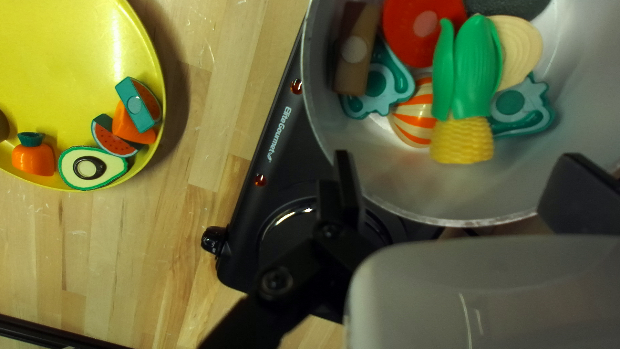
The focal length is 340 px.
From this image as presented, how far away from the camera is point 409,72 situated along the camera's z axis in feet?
0.726

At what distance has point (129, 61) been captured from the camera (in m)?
0.333

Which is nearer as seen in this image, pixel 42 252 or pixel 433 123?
pixel 433 123

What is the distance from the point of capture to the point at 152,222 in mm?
428

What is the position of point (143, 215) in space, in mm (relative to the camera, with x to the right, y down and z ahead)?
(-202, 52, 423)

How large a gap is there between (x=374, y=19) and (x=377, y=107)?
0.055 meters

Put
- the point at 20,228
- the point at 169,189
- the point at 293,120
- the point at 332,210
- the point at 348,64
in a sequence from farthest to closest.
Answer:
1. the point at 20,228
2. the point at 169,189
3. the point at 293,120
4. the point at 348,64
5. the point at 332,210

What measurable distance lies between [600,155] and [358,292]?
0.650ft

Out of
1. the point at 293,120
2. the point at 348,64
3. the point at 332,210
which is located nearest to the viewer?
the point at 332,210

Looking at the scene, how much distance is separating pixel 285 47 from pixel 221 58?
63mm

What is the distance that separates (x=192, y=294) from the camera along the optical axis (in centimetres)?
48.3

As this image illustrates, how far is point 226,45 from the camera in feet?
1.064

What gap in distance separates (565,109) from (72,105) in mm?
435

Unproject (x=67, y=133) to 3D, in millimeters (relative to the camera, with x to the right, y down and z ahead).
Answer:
(-261, -43, 373)

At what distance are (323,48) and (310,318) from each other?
1.349 ft

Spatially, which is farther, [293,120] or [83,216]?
[83,216]

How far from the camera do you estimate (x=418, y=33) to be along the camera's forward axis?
0.668 feet

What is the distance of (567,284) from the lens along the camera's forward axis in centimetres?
6.7

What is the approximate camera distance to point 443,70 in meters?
0.200

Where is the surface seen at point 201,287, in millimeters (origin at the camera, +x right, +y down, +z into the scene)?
(-146, 159, 475)

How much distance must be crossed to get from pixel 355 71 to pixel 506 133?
11.5 cm

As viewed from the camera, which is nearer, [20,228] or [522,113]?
[522,113]

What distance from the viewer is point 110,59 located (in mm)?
334
